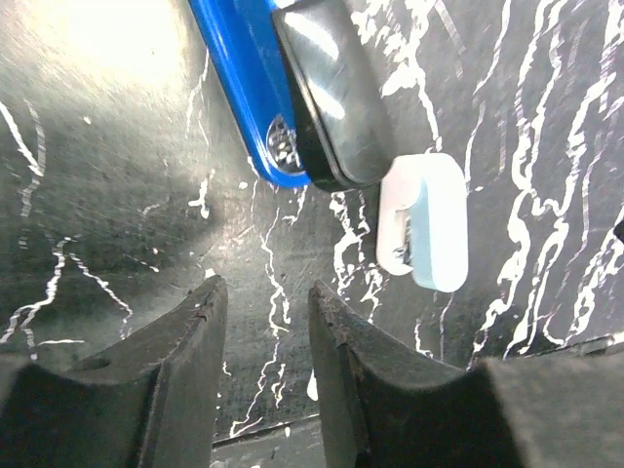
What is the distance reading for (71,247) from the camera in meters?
0.157

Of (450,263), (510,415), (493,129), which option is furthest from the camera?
(493,129)

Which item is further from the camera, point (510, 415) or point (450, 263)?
point (450, 263)

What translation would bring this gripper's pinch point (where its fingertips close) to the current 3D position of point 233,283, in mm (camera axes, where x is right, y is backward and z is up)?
(-21, -49, -4)

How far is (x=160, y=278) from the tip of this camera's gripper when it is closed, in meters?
0.058

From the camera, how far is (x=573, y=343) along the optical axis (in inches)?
14.74

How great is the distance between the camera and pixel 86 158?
152 millimetres

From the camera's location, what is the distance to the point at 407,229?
218 millimetres

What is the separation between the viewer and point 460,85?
0.233 meters

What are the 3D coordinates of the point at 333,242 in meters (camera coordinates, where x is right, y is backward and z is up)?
(0.011, -0.220, -0.004)

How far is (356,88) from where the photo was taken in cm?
13.4

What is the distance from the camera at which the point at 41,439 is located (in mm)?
36

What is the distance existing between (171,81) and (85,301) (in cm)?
9.6

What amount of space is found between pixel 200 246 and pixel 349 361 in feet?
0.395

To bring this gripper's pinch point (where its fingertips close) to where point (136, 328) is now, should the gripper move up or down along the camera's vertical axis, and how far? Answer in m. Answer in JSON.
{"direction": "down", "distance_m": 0.023}

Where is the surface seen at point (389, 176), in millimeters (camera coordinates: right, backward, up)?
(38, -217, 29)

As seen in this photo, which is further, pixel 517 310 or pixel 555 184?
pixel 517 310

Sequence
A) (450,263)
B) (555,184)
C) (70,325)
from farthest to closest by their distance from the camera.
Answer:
(555,184) → (450,263) → (70,325)

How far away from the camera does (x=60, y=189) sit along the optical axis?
150 mm

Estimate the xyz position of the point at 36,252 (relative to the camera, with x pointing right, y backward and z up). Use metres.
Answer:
(-0.106, -0.152, -0.007)

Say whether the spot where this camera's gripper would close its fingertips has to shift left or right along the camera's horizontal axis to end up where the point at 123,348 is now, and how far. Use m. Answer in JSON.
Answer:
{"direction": "left", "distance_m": 0.022}

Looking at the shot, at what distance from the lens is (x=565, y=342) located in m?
0.366

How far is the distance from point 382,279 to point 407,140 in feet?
0.253

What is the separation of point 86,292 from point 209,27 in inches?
4.51

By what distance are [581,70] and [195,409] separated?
30.4cm

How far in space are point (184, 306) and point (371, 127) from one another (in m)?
0.081
